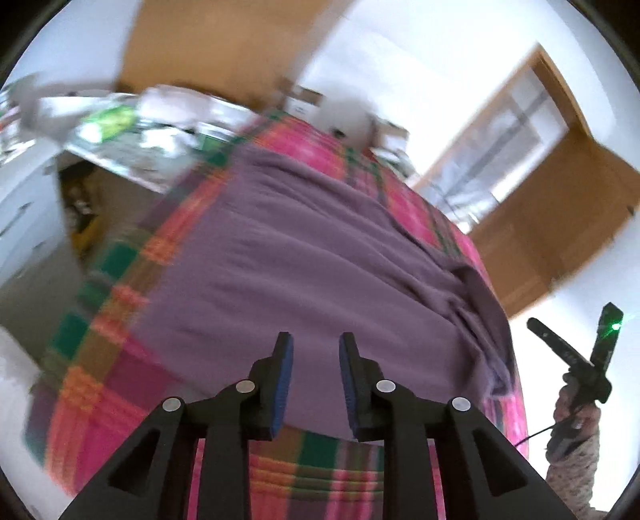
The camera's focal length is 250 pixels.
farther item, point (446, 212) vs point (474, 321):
Point (446, 212)
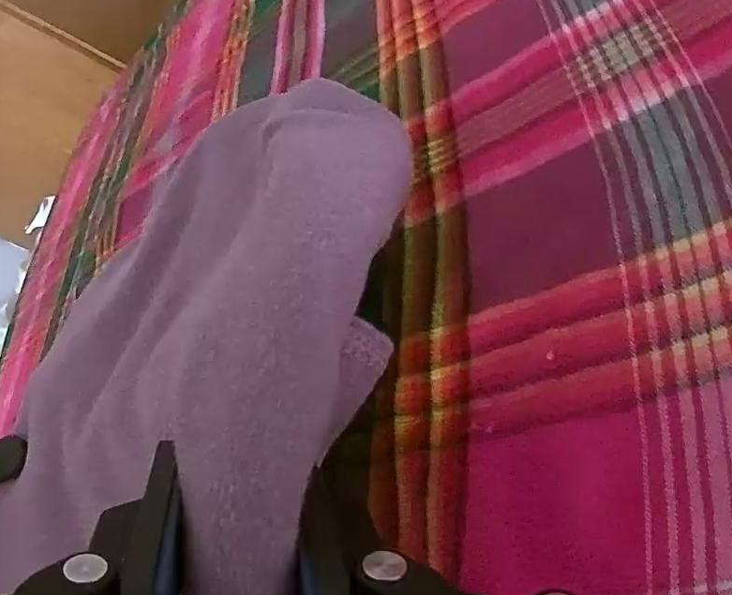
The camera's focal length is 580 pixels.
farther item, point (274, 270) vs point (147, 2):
Point (147, 2)
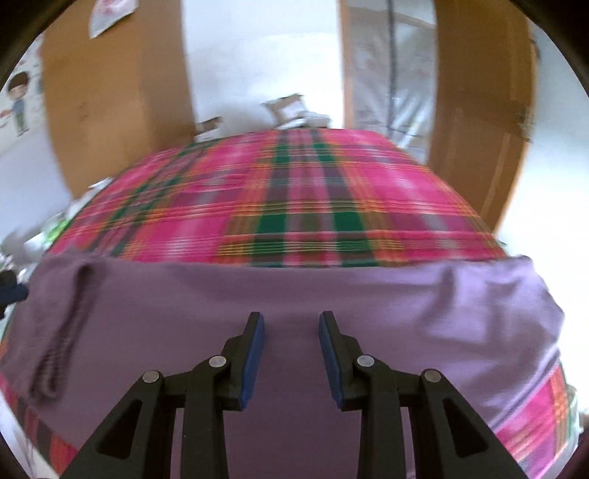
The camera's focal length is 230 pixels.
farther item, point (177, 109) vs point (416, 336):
Point (177, 109)
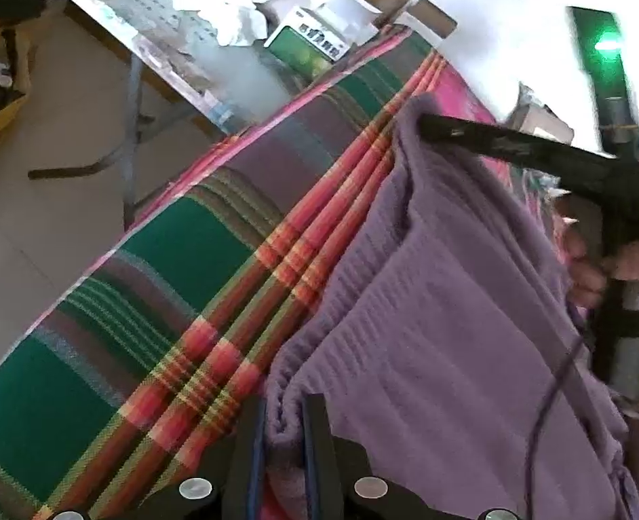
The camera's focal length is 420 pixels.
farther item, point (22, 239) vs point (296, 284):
Point (22, 239)
